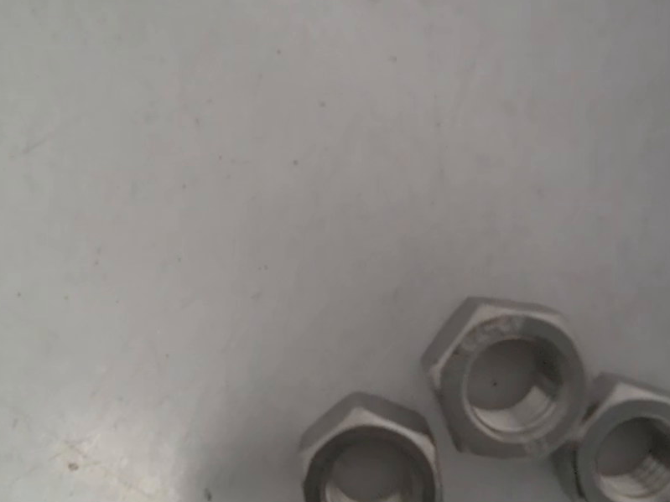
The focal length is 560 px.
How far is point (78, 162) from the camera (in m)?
0.102
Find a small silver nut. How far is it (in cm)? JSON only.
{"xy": [509, 416], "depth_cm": 10.1}
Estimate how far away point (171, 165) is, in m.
0.101
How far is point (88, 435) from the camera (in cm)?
10.9
